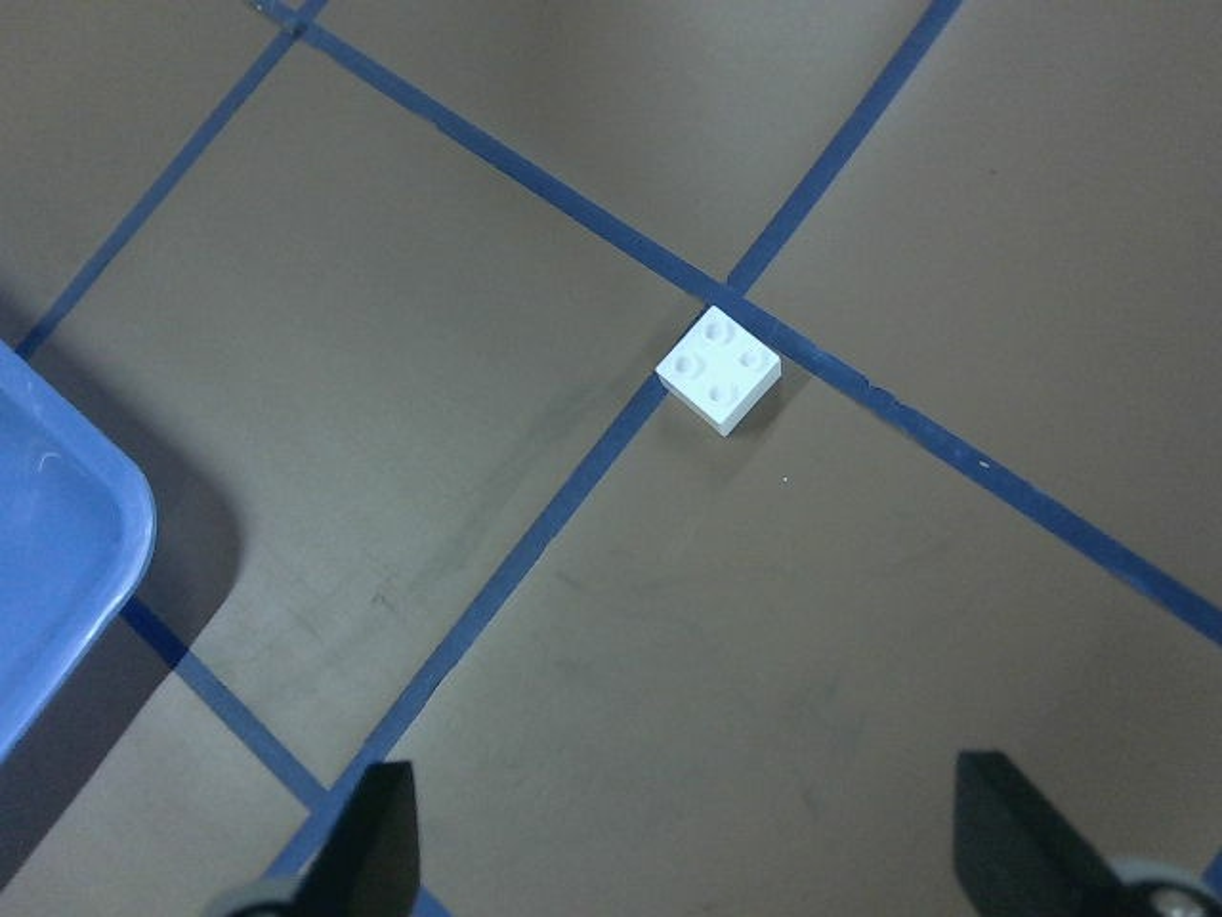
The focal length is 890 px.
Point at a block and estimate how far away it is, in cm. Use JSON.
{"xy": [718, 371], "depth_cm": 31.2}
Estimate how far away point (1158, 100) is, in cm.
32.4
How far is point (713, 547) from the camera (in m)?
0.32
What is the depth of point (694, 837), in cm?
30.0
